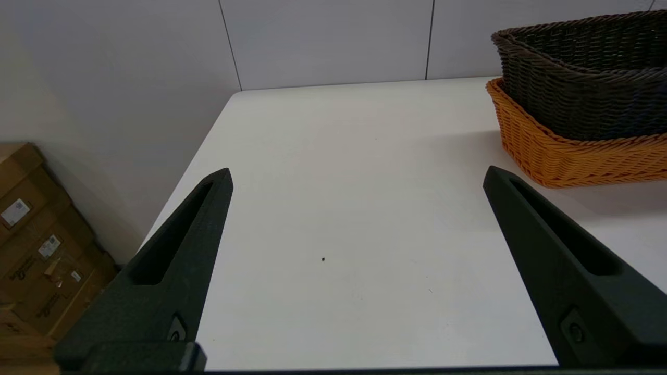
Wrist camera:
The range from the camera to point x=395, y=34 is 0.642 meters.
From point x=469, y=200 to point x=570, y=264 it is 0.364 meters.
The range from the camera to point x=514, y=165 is 0.472 meters.
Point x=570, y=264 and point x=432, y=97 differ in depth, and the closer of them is point x=570, y=264.
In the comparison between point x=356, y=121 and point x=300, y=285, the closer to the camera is point x=300, y=285.
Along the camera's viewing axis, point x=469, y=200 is 0.425 meters out.
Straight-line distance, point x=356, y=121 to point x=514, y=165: 0.258 meters.
